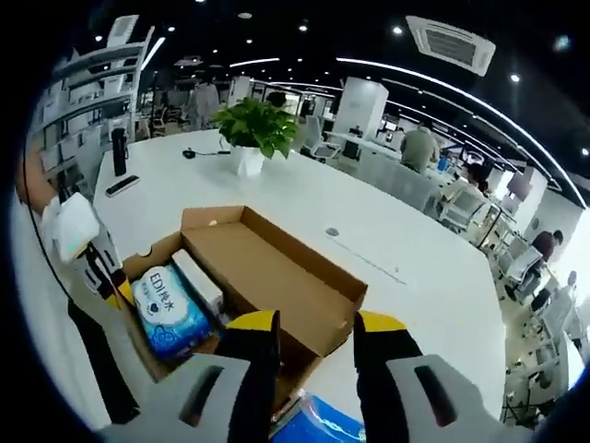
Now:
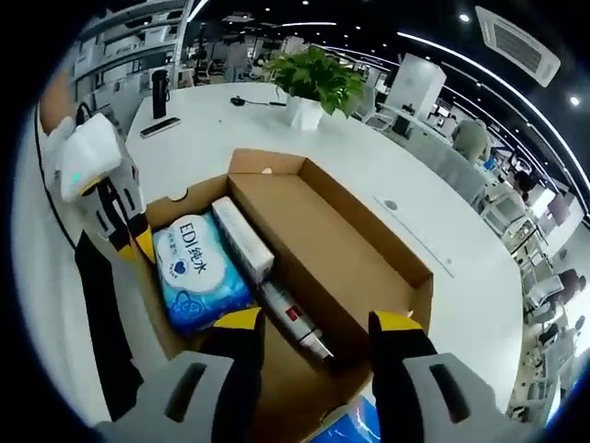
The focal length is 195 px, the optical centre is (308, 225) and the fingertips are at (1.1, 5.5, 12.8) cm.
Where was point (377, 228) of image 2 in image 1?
[308, 256]
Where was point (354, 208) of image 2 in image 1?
[287, 242]
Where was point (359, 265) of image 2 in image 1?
[297, 289]
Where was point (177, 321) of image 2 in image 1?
[157, 349]
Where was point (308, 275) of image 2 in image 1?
[249, 304]
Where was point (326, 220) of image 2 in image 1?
[265, 257]
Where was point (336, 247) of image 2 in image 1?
[273, 278]
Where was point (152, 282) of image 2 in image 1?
[135, 321]
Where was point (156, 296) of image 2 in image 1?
[139, 331]
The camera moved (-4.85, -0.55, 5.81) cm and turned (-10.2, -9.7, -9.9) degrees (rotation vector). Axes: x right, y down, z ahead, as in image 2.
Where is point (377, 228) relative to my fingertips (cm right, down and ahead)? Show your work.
Same point in image 1: (308, 256)
Lens distortion: too large to triangulate
Depth by eye ≈ 28.8 cm
Right of the camera ≈ 10.7 cm
Down from the camera ≈ 0.4 cm
From the fingertips = (right, down, depth) - fingertips = (10.7, 0.4, 28.8) - (1.1, 5.5, 12.8) = (9.6, -5.1, 16.0) cm
Between the fingers? no
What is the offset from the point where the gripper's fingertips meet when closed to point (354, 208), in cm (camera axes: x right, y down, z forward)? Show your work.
Same point in image 1: (287, 242)
Lens distortion: small
Without the rotation = (287, 242) rotated by (10.2, 9.7, 9.9) degrees = (320, 206)
Parallax in x = 320 - 354 = -34 px
Pixels from centre = 320 - 308 = 12 px
Depth = (focal length · move right - pixels from centre · move ahead) / parallax = (195 · (-4.85) - 12 · 5.81) / (-34) = (-945.75 - 69.72) / (-34) = -1015.47 / (-34) = 29.9 cm
Right of the camera ≈ 7.2 cm
Down from the camera ≈ -2.8 cm
From the fingertips = (right, down, depth) - fingertips = (7.2, -2.8, 29.9) - (1.1, 5.5, 12.8) = (6.1, -8.3, 17.1) cm
Between the fingers? no
